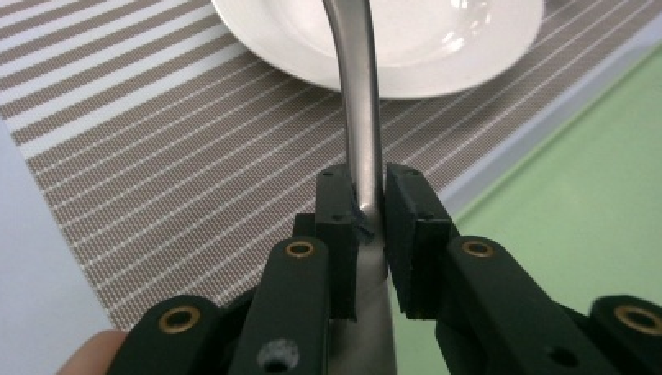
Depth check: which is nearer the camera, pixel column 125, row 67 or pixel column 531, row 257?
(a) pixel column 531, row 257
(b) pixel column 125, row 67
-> (a)
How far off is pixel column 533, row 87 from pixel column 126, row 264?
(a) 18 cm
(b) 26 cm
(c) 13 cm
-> (b)
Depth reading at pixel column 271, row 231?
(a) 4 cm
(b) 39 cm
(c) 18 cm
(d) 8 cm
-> (c)
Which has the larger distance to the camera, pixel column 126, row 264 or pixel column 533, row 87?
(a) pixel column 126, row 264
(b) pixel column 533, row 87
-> (b)
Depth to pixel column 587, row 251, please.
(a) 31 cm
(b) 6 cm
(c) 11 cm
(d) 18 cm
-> (d)
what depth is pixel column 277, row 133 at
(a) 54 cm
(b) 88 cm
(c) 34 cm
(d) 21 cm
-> (d)
